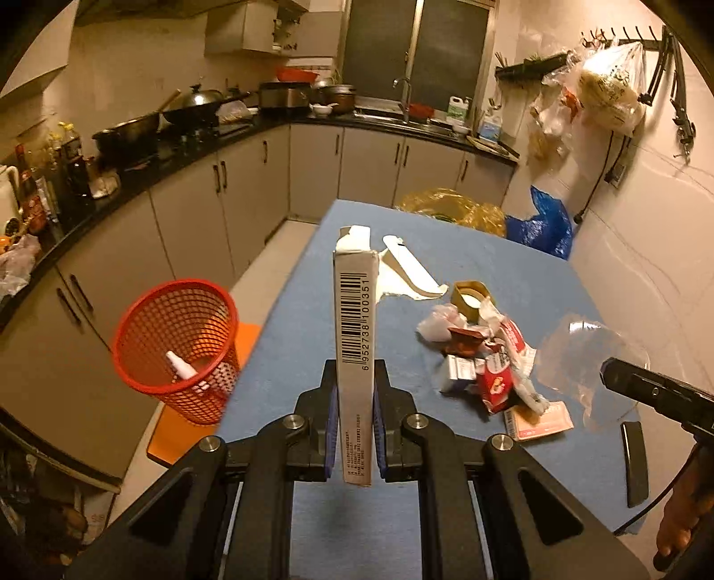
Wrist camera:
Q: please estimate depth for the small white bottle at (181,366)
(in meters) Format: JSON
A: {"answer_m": 0.406}
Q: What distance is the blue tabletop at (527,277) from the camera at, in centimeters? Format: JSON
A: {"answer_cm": 52.7}
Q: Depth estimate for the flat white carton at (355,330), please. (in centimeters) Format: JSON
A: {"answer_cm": 9.6}
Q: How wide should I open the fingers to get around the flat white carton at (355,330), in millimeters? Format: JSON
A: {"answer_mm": 14}
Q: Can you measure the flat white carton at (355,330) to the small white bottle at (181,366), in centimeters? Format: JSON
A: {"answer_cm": 45.3}
